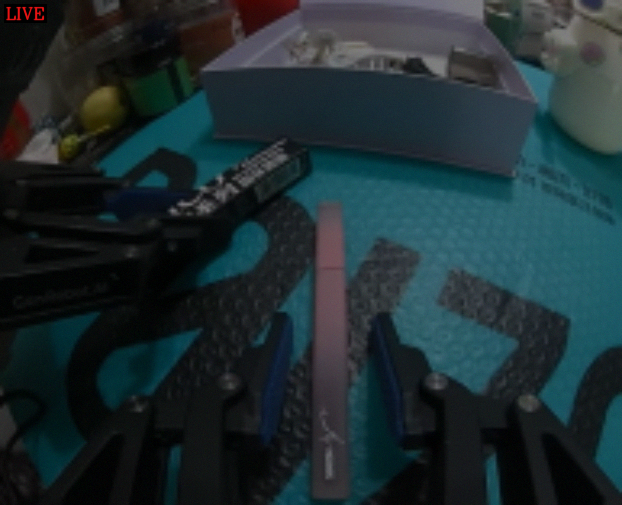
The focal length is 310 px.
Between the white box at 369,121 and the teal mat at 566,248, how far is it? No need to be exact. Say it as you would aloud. Fourteen centimetres.
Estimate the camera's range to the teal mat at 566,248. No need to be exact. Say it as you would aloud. Thirteen centimetres.
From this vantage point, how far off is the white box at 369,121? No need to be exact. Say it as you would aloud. Eighteen centimetres.
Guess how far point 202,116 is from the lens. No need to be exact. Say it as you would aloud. Twenty-five centimetres.
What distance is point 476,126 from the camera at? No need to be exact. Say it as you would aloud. Fifteen centimetres.
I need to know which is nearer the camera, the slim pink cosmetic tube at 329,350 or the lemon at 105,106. The slim pink cosmetic tube.
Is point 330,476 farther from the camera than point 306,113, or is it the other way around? Point 306,113.
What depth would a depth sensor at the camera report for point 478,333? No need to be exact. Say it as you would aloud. Twelve centimetres.
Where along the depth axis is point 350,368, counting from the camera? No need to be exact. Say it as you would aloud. Twelve centimetres.
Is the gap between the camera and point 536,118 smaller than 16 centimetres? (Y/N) N.
